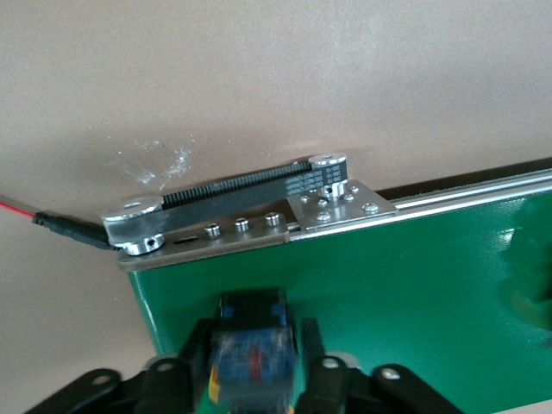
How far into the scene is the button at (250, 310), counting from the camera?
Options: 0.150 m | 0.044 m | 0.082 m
0.150 m
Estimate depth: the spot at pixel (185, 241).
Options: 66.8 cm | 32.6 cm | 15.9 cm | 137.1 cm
15.9 cm
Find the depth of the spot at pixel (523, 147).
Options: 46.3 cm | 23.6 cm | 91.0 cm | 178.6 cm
23.6 cm
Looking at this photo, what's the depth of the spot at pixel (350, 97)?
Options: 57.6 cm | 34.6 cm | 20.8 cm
20.8 cm
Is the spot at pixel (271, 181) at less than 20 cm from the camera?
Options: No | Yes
Yes
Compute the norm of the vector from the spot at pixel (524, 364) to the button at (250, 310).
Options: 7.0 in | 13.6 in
7.0 in
